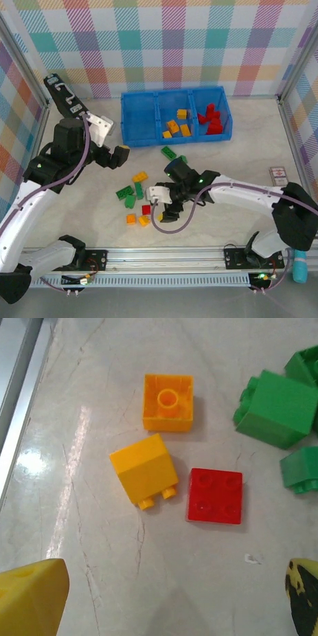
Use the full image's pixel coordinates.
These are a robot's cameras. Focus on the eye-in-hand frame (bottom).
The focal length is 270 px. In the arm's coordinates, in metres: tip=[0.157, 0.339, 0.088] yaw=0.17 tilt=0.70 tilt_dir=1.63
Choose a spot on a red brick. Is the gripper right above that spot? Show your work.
Red brick: at (215, 495)
Where the gripper would land: (165, 556)
Offset right in the image ≈ 0.028 m
Offset up in the image ≈ 0.036 m
Image right, in the arm's axes = (cos(yaw), sin(yaw)) = (cos(0.17), sin(0.17)) = (0.986, 0.169)
Image up, in the arm's axes = (-sin(yaw), cos(yaw)) = (-0.169, 0.986)
Move = offset right · image right + offset up · image up = 0.028 · (0.986, 0.169) + 0.036 · (-0.169, 0.986) = (0.022, 0.040) m
Goal = tip + move = (0.157, 0.339) + (0.022, 0.040) = (0.179, 0.379) m
Length of the move = √(0.022² + 0.040²) = 0.046 m
Lined up (within 0.02 m)? 0.046 ≥ 0.02, so no
